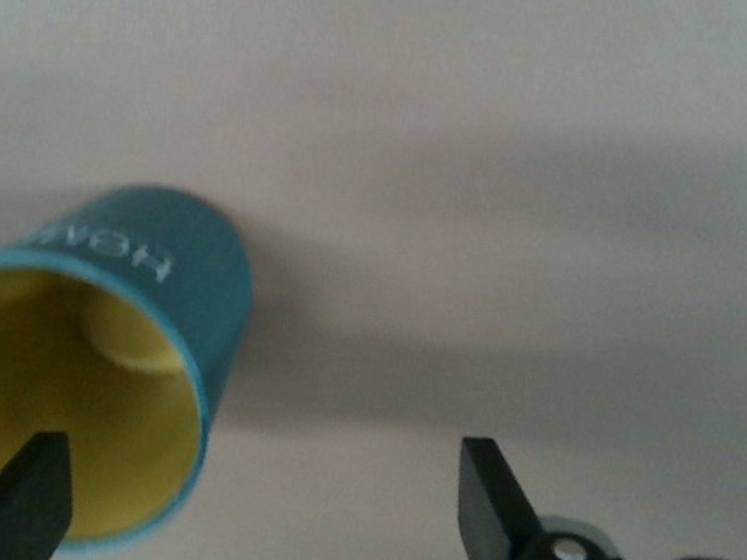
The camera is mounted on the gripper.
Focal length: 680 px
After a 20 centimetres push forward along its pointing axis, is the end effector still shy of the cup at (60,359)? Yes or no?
no
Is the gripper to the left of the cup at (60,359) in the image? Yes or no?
no
